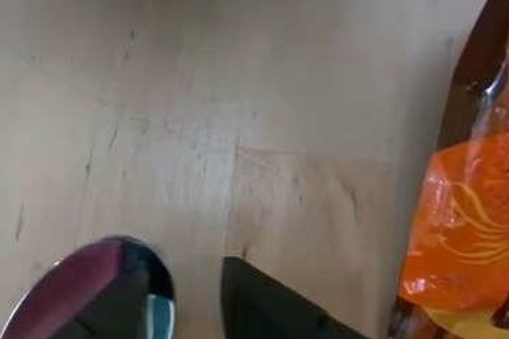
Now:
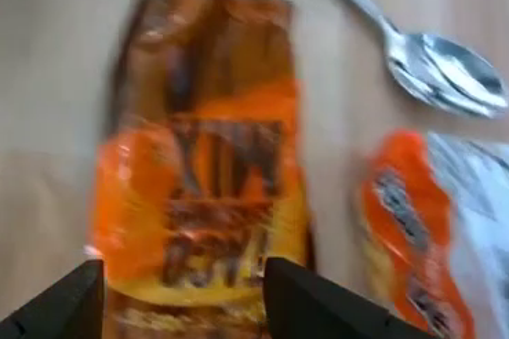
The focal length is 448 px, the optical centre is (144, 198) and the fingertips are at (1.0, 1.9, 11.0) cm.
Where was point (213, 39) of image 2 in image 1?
out of view
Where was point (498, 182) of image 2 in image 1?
out of view
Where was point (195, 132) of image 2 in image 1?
out of view
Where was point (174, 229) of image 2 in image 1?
out of view
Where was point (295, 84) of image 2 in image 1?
out of view
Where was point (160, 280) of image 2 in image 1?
[492, 318]
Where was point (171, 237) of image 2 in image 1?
out of view
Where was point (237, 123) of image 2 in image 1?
out of view
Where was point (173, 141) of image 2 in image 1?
out of view
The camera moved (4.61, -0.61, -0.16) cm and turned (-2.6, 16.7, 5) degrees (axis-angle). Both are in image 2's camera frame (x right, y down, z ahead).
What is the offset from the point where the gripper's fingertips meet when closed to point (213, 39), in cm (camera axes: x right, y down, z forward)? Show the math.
Match in image 1: out of view, so can't triangulate
Depth ≈ 11.4 cm
Right of the camera = (x - centre x) × depth / focal length = (213 - 144) × 11.4 / 448 = 1.8 cm
Down from the camera = (y - centre y) × depth / focal length = (39 - 198) × 11.4 / 448 = -4.0 cm
From the fingertips = (right, down, depth) - fingertips = (1.8, -4.0, 11.4) - (1.0, 1.9, 11.0) = (0.8, -5.9, 0.4) cm
If I closed now, would that point be between the fingertips? no
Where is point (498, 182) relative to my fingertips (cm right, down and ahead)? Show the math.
Match in image 1: out of view, so can't triangulate
Depth ≈ 11.4 cm
Right of the camera = (x - centre x) × depth / focal length = (498 - 144) × 11.4 / 448 = 9.0 cm
Down from the camera = (y - centre y) × depth / focal length = (182 - 198) × 11.4 / 448 = -0.4 cm
From the fingertips = (right, down, depth) - fingertips = (9.0, -0.4, 11.4) - (1.0, 1.9, 11.0) = (8.0, -2.3, 0.4) cm
If I closed now, would that point be between the fingertips? no
